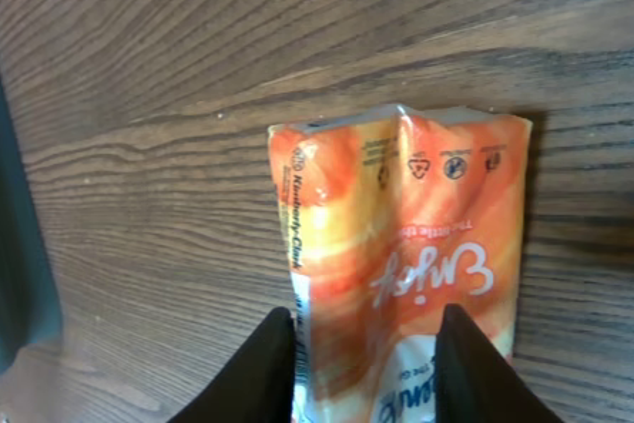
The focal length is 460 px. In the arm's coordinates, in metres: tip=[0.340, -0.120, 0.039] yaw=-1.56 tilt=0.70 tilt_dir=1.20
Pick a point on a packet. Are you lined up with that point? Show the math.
Packet: pixel (399, 178)
Spot straight below the gripper: (352, 331)
Gap right in the image: about 0.004 m
Gap up in the image: about 0.032 m
Image right, in the arm's axes = (cos(yaw), sin(yaw)) = (cos(-1.56), sin(-1.56)) = (0.011, -1.000)
Image up, in the arm's axes = (-sin(yaw), cos(yaw)) = (1.000, 0.011)
Move = gap right * image right + gap up * image up = 0.004 * (0.011, -1.000) + 0.032 * (1.000, 0.011) = (0.032, -0.004) m
Goal = tip + move = (0.340, -0.120) + (0.032, -0.004) = (0.372, -0.124) m
Length of the move = sqrt(0.032^2 + (-0.004)^2) = 0.032 m
Lined up (within 0.02 m)? 0.032 >= 0.02, so no
